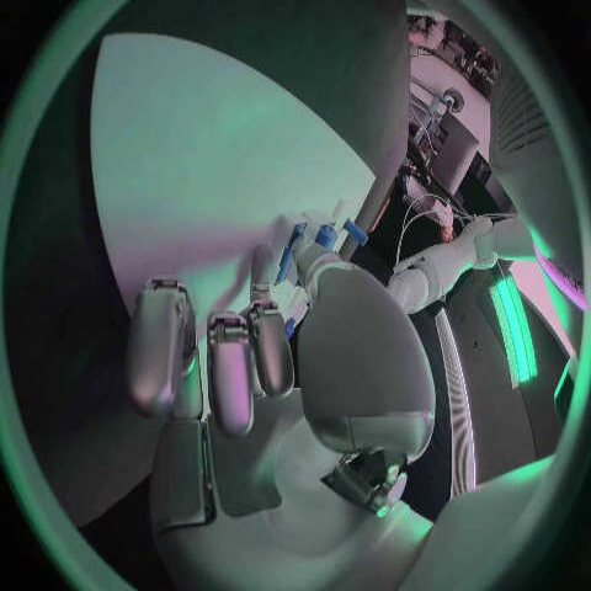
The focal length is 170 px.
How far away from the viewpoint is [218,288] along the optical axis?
11.4cm

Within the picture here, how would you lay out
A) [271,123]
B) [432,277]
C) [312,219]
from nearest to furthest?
1. [271,123]
2. [312,219]
3. [432,277]

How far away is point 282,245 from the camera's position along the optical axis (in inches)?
5.57

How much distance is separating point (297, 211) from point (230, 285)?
0.076 m

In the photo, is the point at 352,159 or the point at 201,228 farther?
the point at 352,159

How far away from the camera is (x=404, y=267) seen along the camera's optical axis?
36.3cm

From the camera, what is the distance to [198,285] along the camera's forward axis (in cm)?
9.5

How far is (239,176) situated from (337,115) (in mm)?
98

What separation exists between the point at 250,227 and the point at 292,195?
4.1cm

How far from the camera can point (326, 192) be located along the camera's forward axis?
0.530 ft

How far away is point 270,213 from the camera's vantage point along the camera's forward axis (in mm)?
114

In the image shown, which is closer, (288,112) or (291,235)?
(288,112)

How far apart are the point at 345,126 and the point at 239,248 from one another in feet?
0.429

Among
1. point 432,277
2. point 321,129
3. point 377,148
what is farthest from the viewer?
point 432,277

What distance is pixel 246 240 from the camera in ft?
0.362

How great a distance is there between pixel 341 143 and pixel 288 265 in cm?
11.0

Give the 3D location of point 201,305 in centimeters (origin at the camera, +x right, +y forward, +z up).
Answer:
(-6.5, 10.8, -0.7)

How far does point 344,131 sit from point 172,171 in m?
0.146

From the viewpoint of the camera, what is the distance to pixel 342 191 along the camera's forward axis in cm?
19.3

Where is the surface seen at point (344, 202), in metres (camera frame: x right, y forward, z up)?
(0.073, 0.211, 0.102)

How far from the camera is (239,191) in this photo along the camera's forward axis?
0.270 ft

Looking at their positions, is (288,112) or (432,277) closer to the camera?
(288,112)

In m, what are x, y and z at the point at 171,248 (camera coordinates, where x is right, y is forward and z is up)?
(-0.059, 0.067, 0.018)
